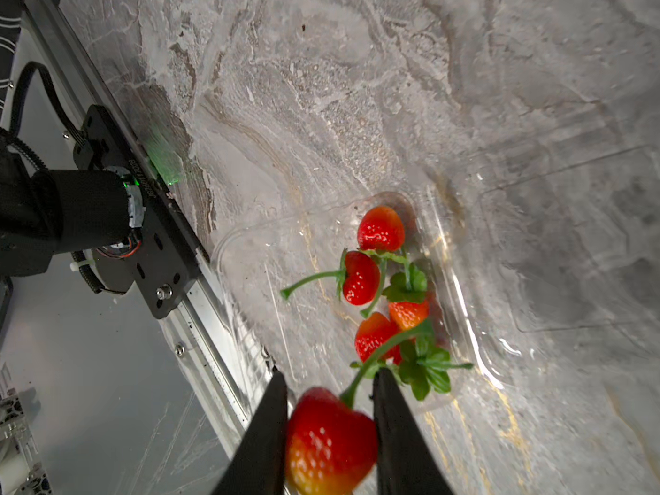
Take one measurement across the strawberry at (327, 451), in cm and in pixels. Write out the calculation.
Physical size ~ 2.2 cm
Edges: (287, 424), (366, 477)
Size in the image = sqrt((366 - 287)**2 + (477 - 424)**2) = 95 px
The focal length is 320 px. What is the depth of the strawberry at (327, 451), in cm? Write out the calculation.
Depth = focal length * physical size / size in the image = 320 * 2.2 / 95 = 7.4 cm
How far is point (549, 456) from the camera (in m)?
0.15
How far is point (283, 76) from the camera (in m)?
0.21
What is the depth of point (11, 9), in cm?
37.6
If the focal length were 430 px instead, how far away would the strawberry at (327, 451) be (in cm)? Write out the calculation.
Depth = focal length * physical size / size in the image = 430 * 2.2 / 95 = 10.0 cm
